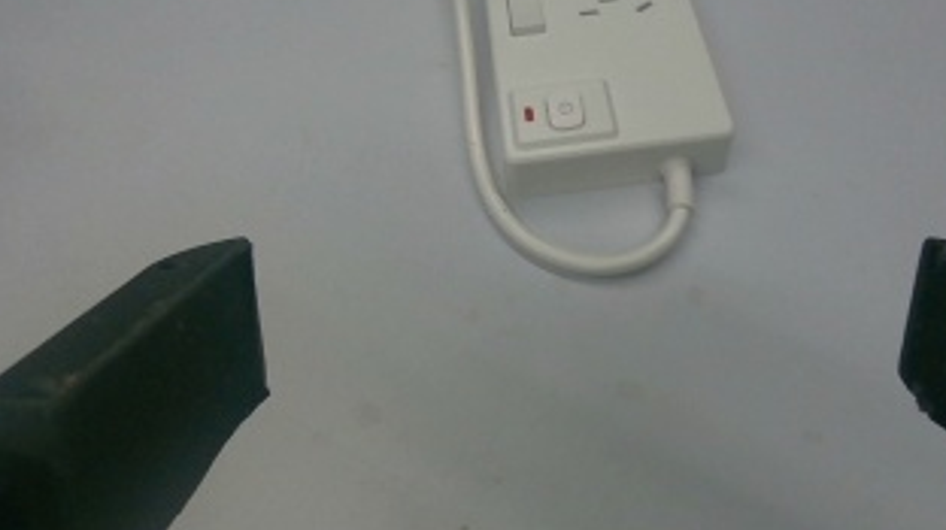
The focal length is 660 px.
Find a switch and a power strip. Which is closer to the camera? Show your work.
Switch: at (526, 4), depth ~ 28.0 cm
Power strip: at (610, 98), depth ~ 25.1 cm
Depths: 25.1 < 28.0
Closer to the camera: power strip
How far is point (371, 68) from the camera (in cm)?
30.2
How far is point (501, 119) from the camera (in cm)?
25.0
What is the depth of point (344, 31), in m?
0.32
